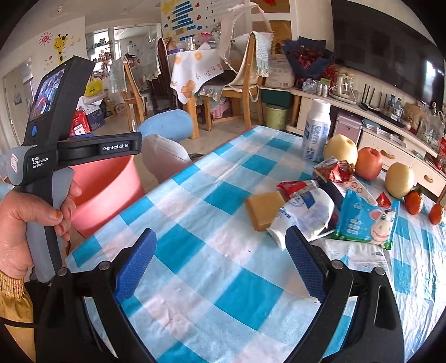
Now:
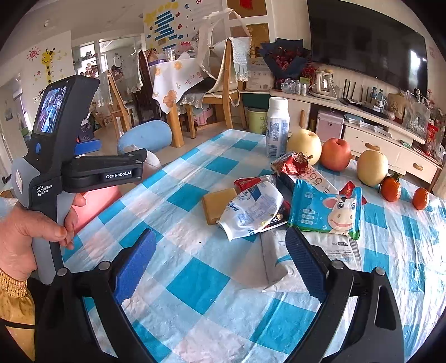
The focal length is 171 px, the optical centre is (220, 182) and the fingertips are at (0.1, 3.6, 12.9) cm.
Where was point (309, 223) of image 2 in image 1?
[354, 233]
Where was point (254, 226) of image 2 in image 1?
[307, 235]
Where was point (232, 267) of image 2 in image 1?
[284, 278]
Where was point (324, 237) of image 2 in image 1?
[365, 247]
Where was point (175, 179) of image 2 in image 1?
[210, 176]
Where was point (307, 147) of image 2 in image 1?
[346, 155]
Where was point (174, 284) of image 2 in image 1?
[224, 299]
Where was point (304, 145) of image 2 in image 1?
[344, 152]
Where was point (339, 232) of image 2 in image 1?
[377, 242]
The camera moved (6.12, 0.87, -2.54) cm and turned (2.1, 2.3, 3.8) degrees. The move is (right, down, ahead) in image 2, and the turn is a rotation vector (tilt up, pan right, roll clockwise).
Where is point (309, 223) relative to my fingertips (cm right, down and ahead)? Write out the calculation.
In image 1: (354, 233)
Lens distortion: too large to triangulate
Estimated depth ≈ 20.2 cm
Right of the camera ≈ 11.9 cm
Down from the camera ≈ 5.5 cm
Offset = (right, down, depth) - fingertips = (11.9, 5.5, 20.2) - (0.1, 3.6, 12.9) = (11.8, 1.9, 7.3) cm
Is that point where the fingertips would close? no
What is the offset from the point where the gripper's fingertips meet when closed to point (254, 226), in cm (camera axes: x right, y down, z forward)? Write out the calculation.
In image 1: (307, 235)
Lens distortion: too large to triangulate
Estimated depth ≈ 21.3 cm
Right of the camera ≈ 4.5 cm
Down from the camera ≈ 5.7 cm
Offset = (right, down, depth) - fingertips = (4.5, 5.7, 21.3) - (0.1, 3.6, 12.9) = (4.4, 2.1, 8.4) cm
Is that point where the fingertips would close? no
